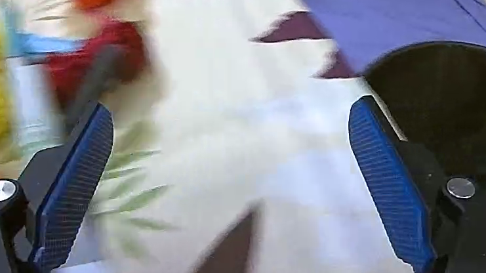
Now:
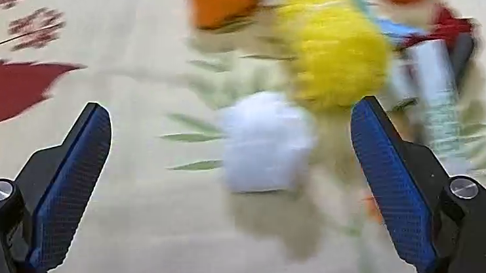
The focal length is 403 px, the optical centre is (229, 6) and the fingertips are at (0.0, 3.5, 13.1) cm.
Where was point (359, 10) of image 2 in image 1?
out of view
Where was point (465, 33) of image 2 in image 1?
[113, 44]
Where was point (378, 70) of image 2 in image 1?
out of view
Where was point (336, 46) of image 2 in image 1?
out of view
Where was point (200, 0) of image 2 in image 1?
out of view
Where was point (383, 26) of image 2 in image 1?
[31, 47]
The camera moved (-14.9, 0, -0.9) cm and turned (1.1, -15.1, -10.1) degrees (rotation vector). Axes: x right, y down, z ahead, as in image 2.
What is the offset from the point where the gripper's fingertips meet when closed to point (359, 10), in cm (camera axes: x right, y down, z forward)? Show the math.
In image 1: out of view, so can't triangulate
Depth ≈ 20.2 cm
Right of the camera ≈ 6.8 cm
Down from the camera ≈ 0.2 cm
Offset = (right, down, depth) - fingertips = (6.8, 0.2, 20.2) - (0.0, 3.5, 13.1) = (6.8, -3.3, 7.1) cm
Would the fingertips close on that exact spot? no
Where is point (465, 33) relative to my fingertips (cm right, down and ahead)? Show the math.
In image 1: (113, 44)
Lens distortion: too large to triangulate
Depth ≈ 20.9 cm
Right of the camera ≈ 14.0 cm
Down from the camera ≈ 1.6 cm
Offset = (right, down, depth) - fingertips = (14.0, 1.6, 20.9) - (0.0, 3.5, 13.1) = (14.0, -1.9, 7.8) cm
Would the fingertips close on that exact spot? no
